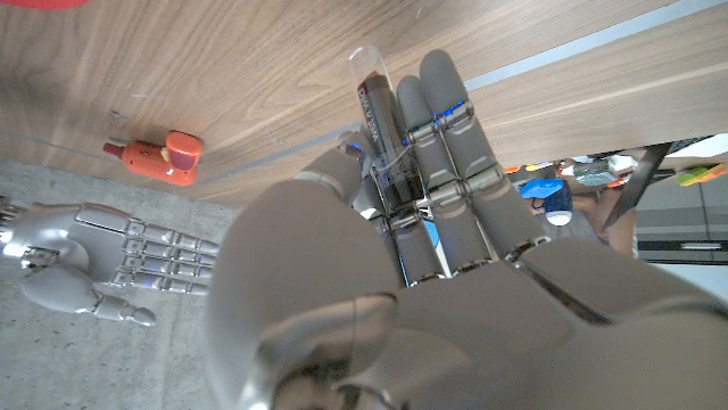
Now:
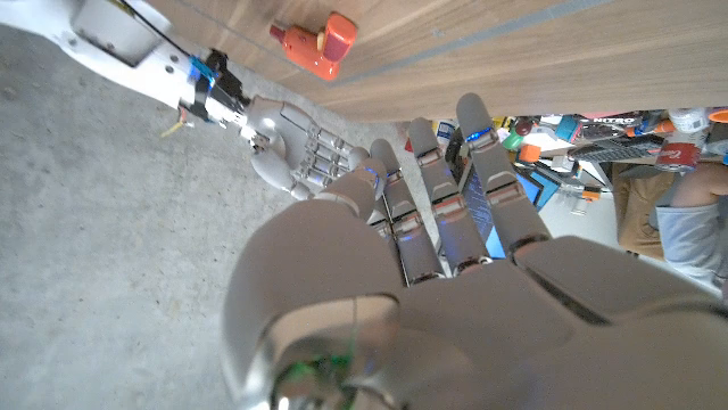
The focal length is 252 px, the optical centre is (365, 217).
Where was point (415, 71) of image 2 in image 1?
[275, 167]
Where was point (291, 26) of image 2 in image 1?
[132, 142]
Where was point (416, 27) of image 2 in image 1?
[257, 139]
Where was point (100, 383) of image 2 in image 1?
out of view
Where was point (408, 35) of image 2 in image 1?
[254, 144]
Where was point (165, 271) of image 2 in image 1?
out of view
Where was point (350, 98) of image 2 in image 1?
[227, 191]
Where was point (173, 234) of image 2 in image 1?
out of view
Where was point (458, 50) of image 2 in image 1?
[302, 151]
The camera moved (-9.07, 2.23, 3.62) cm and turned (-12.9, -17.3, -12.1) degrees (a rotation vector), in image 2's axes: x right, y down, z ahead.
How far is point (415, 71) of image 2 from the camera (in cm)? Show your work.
Match in image 1: (275, 167)
Lens distortion: small, but non-square pixels can throw off triangulation
Depth ≈ 49.5 cm
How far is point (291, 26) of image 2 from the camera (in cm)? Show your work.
Match in image 1: (132, 142)
Lens distortion: small, but non-square pixels can throw off triangulation
Depth ≈ 46.5 cm
